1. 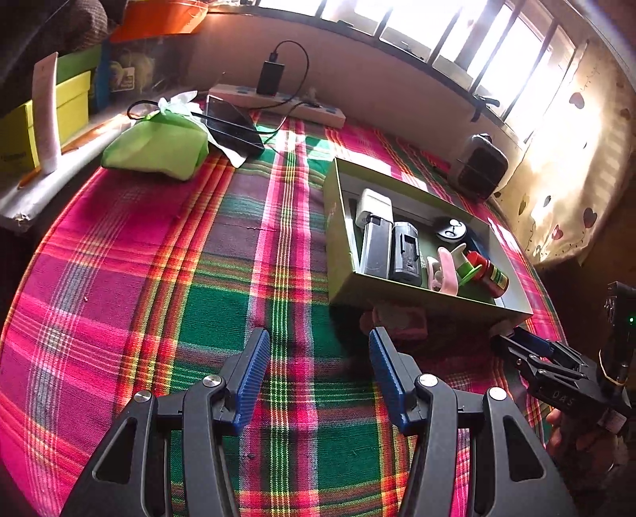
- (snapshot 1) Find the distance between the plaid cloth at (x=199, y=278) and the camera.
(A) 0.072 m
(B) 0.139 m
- B
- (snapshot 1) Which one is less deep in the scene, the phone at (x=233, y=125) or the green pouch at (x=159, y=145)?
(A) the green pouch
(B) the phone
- A
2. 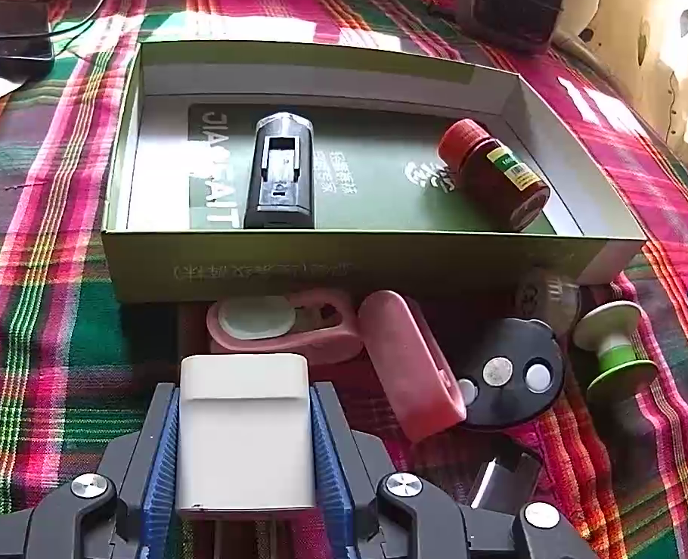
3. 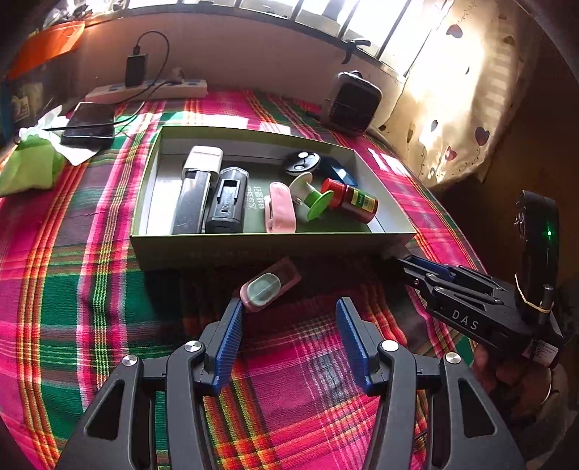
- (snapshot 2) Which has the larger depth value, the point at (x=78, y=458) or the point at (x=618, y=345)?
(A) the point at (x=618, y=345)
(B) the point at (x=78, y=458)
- A
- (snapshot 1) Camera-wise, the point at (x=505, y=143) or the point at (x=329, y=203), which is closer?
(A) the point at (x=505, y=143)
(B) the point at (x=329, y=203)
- B
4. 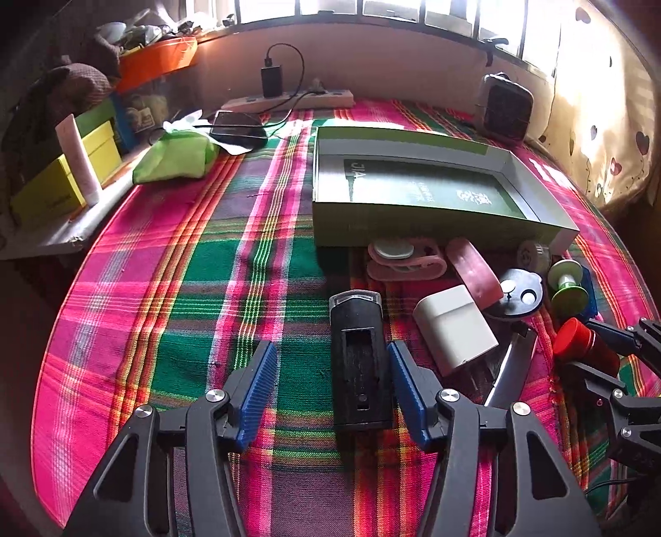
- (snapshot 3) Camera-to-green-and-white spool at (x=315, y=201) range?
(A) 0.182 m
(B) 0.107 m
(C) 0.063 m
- A
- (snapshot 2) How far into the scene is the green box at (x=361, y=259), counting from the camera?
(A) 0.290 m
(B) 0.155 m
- B
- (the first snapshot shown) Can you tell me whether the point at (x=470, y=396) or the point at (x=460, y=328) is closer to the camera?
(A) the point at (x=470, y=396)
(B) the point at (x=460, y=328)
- A
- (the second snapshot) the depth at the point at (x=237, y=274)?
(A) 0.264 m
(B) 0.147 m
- B
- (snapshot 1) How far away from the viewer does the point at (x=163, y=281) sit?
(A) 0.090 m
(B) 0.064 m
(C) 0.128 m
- C
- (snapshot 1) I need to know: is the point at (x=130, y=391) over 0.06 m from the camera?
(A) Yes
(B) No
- A
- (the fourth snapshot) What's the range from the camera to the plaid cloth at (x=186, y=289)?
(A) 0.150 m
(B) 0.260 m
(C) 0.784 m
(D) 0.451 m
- A
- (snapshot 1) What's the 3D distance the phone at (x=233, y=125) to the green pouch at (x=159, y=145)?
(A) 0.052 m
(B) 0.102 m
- B
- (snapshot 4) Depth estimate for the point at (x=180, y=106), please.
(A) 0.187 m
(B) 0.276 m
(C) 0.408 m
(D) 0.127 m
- C
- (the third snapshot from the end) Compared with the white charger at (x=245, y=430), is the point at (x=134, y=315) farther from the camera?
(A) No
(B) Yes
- B
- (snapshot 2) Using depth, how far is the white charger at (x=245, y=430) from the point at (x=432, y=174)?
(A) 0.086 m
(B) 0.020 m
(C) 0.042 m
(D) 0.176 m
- D
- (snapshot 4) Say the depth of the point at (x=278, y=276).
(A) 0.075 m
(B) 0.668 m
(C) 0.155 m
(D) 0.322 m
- C
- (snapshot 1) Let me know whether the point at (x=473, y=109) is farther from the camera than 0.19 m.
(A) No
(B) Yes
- B
